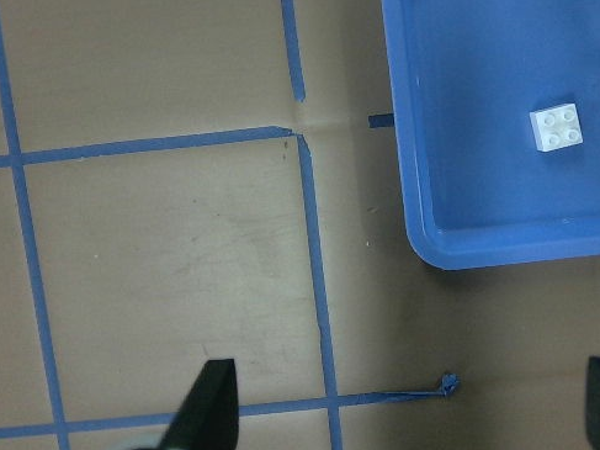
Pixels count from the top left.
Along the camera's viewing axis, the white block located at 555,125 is 46 cm out.
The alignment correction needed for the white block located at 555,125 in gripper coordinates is 13 cm right and 5 cm up.
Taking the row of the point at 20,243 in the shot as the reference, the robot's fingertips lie below it.
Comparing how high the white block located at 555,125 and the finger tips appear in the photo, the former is higher.
